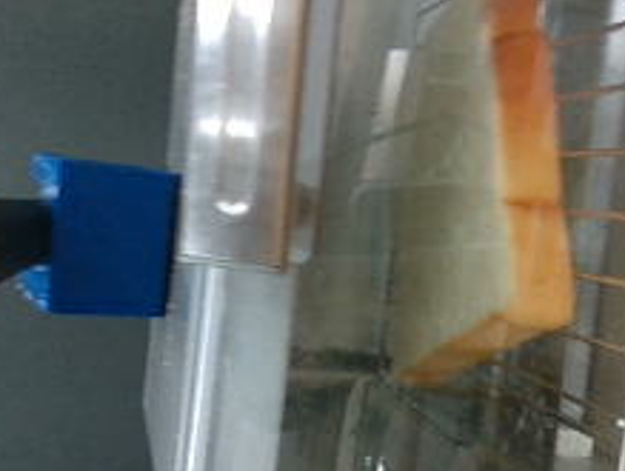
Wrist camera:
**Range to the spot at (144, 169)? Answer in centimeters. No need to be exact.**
~29cm

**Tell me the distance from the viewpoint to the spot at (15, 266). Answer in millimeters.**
~248mm

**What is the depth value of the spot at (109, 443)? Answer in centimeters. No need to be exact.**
~65cm

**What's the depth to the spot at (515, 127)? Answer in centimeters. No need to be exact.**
~27cm

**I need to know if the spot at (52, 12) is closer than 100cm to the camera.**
Yes

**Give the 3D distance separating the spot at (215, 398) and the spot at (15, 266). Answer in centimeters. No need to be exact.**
~7cm

